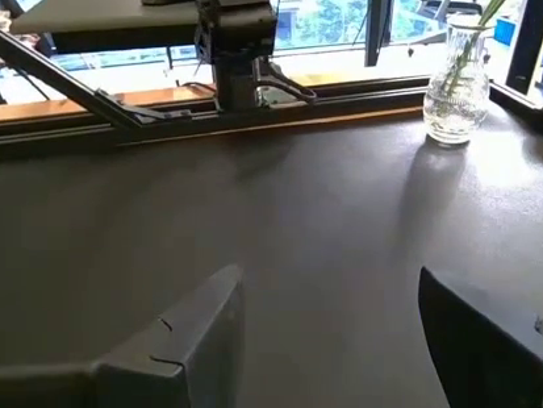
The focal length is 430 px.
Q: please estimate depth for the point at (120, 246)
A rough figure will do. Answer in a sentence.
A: I'd say 15 inches.
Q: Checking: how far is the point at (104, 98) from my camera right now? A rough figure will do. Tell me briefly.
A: About 21 inches.
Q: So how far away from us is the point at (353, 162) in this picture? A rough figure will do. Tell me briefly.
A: Estimated at 19 inches.
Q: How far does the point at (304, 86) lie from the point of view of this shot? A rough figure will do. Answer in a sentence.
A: That's 25 inches.
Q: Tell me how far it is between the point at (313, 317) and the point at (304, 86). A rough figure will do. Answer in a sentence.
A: The distance is about 16 inches.
